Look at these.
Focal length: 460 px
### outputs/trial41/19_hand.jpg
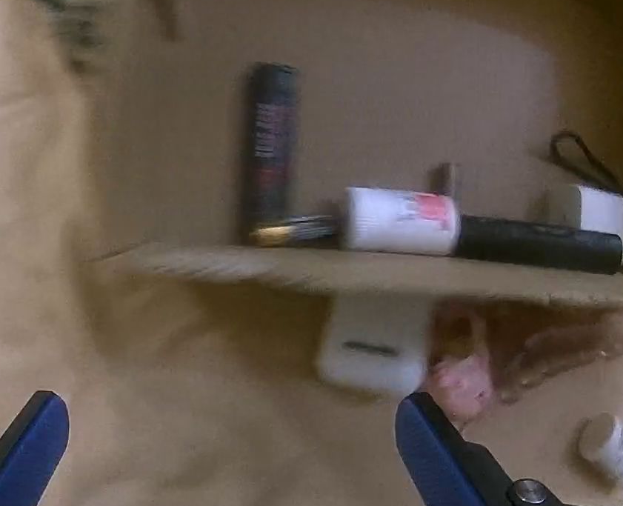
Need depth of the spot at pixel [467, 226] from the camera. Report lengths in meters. 0.18 metres
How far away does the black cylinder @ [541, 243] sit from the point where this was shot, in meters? 0.18 metres
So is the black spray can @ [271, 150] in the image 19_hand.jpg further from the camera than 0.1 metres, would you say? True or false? True
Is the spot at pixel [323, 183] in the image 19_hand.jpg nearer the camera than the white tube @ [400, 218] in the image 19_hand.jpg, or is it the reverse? The white tube @ [400, 218] in the image 19_hand.jpg
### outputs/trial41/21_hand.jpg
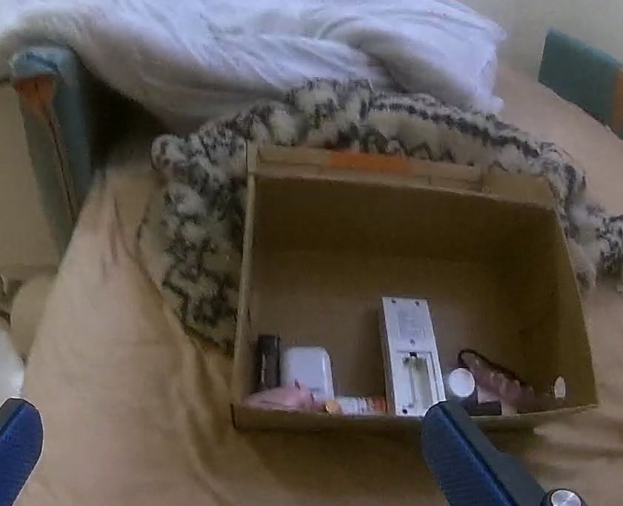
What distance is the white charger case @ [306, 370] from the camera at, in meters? 0.37 metres
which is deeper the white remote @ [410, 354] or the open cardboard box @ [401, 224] The open cardboard box
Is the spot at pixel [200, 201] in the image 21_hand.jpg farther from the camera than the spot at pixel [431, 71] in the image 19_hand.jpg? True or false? True
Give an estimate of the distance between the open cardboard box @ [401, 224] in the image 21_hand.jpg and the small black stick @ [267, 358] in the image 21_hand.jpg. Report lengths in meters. 0.18 metres
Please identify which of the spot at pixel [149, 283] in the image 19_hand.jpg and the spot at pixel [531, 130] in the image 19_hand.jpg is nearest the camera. The spot at pixel [149, 283] in the image 19_hand.jpg
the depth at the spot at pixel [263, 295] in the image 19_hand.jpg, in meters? 0.19 metres
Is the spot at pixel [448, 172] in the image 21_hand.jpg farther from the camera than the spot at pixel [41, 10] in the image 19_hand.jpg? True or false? True
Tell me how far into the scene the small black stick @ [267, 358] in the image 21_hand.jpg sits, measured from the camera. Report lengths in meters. 0.37 metres
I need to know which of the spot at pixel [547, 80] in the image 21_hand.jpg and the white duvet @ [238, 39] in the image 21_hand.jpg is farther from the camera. The spot at pixel [547, 80] in the image 21_hand.jpg
